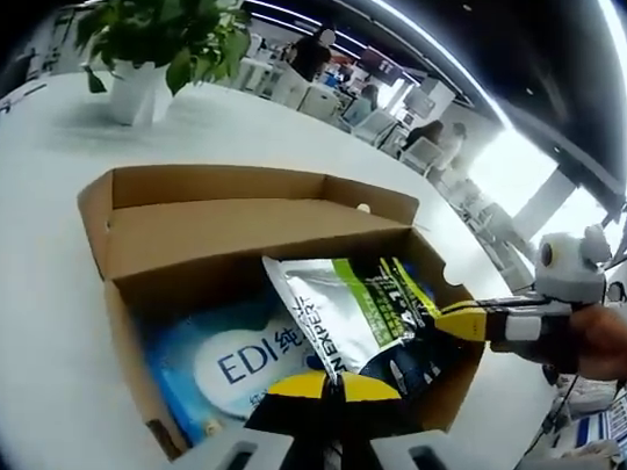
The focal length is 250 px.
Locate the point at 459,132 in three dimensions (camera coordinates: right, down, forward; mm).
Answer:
(1901, -1433, 2662)

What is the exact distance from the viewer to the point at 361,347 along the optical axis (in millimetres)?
128

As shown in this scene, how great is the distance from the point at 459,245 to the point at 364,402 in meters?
0.71

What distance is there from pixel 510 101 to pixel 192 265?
5014mm

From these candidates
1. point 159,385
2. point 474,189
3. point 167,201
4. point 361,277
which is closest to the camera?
point 159,385

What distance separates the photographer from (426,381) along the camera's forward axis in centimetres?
13.2

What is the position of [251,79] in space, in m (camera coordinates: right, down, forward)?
(-0.828, -2.001, 2.609)

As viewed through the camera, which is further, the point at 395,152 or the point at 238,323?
the point at 395,152

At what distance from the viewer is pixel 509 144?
338.4 cm

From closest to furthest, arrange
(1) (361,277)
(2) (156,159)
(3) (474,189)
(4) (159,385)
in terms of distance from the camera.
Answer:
(4) (159,385) < (1) (361,277) < (2) (156,159) < (3) (474,189)

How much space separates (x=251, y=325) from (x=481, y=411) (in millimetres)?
328

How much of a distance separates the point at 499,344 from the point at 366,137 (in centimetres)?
268.7

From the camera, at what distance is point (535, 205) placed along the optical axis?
285.4cm

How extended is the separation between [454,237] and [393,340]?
0.65m

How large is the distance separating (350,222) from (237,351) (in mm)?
154

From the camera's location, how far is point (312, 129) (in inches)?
29.90

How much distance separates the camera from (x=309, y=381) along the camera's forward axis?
92mm

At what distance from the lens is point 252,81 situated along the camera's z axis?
8.642ft

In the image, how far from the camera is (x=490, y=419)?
0.20 meters

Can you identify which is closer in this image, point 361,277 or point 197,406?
point 197,406

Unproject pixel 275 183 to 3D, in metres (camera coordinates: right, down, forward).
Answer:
(-0.049, -0.066, 0.311)

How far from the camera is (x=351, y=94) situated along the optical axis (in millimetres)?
2736

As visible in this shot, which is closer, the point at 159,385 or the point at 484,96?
the point at 159,385
